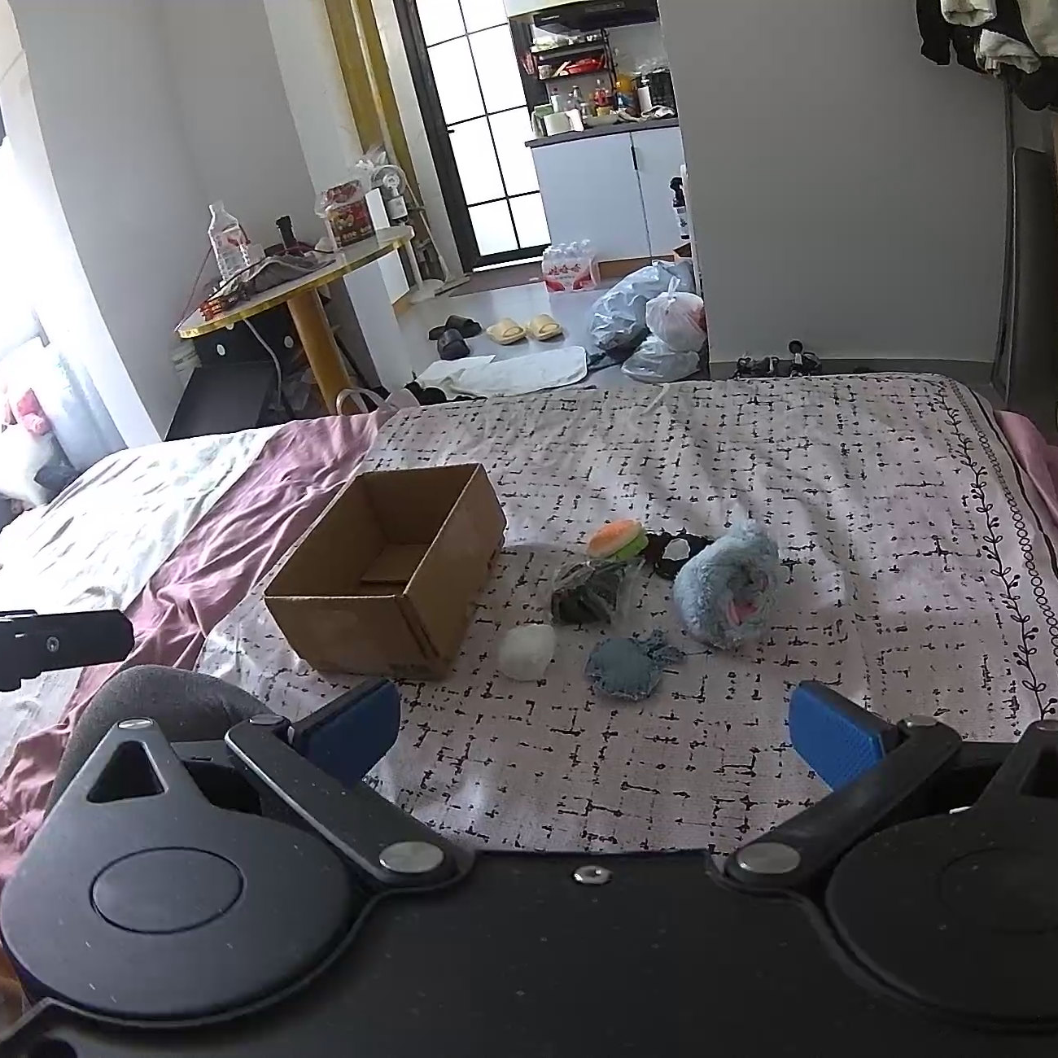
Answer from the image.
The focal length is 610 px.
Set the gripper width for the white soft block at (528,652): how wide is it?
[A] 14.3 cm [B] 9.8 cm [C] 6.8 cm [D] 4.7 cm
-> D
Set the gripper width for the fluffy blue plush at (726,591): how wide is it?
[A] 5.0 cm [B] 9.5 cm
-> B
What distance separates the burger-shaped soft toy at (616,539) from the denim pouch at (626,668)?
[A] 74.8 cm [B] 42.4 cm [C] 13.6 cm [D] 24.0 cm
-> C
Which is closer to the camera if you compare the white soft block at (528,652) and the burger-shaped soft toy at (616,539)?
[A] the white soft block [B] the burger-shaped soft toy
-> A
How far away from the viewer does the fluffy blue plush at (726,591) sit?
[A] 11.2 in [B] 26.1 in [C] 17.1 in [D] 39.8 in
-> C
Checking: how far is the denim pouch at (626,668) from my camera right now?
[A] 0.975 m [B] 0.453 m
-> B
